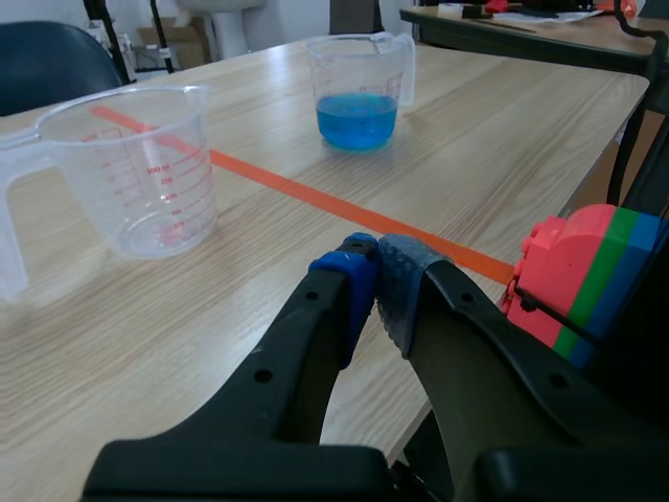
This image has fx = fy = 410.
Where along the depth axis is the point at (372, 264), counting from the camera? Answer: 0.116 meters.
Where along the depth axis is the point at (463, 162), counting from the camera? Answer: 0.370 meters.
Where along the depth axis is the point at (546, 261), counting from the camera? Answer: 0.209 meters.
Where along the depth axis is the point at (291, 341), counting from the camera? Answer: 0.076 meters.
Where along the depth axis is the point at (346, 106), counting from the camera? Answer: 0.362 meters.
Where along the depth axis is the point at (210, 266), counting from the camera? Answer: 0.259 meters.
